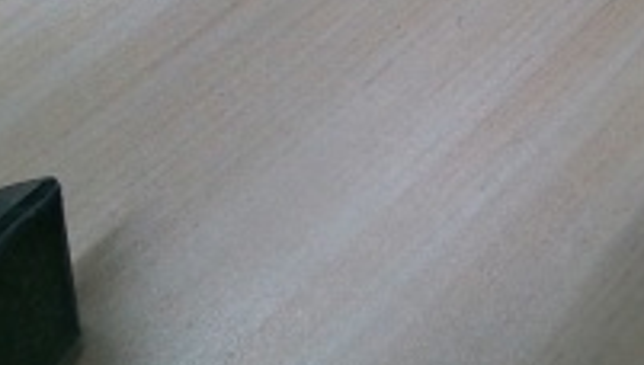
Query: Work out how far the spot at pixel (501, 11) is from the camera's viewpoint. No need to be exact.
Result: It's roughly 121 mm from the lens.
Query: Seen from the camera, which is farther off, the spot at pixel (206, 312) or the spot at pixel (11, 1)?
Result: That would be the spot at pixel (11, 1).
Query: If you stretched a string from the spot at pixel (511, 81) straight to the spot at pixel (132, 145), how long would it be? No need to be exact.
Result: I'd say 63 mm.
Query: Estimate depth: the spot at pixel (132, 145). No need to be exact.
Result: Roughly 112 mm.
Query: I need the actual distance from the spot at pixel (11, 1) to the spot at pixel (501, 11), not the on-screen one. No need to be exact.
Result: Close to 88 mm.
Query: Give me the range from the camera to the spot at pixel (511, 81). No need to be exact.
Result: Maybe 115 mm.
